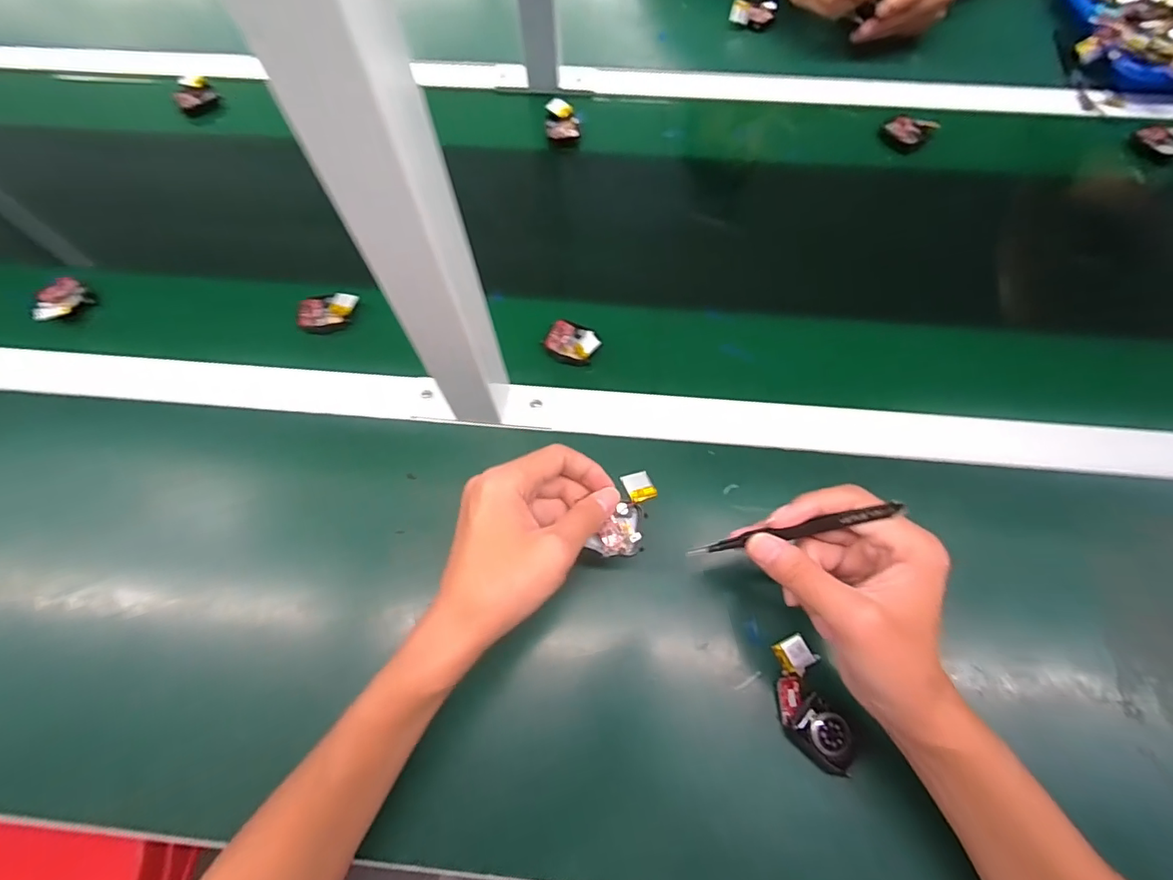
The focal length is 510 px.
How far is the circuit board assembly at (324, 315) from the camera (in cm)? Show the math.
Edge pixels: (296, 318), (356, 308)
Physical size ~ 5.7 cm
Size in pixels = sqrt((356 - 296)**2 + (318 - 308)**2) = 61 px
Distance from the camera = focal length * physical size / size in pixels = 510 * 5.7 / 61 = 47.7 cm
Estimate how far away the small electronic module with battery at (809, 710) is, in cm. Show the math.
Edge pixels: (784, 638), (845, 776)
Physical size ~ 10.0 cm
Size in pixels = sqrt((845 - 784)**2 + (776 - 638)**2) = 151 px
Distance from the camera = focal length * physical size / size in pixels = 510 * 10.0 / 151 = 33.8 cm
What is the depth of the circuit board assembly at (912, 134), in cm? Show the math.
Edge pixels: (879, 128), (929, 139)
Physical size ~ 5.8 cm
Size in pixels = sqrt((929 - 879)**2 + (139 - 128)**2) = 51 px
Distance from the camera = focal length * physical size / size in pixels = 510 * 5.8 / 51 = 58.0 cm
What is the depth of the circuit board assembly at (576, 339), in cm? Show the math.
Edge pixels: (548, 330), (595, 353)
Physical size ~ 4.7 cm
Size in pixels = sqrt((595 - 548)**2 + (353 - 330)**2) = 52 px
Distance from the camera = focal length * physical size / size in pixels = 510 * 4.7 / 52 = 46.1 cm
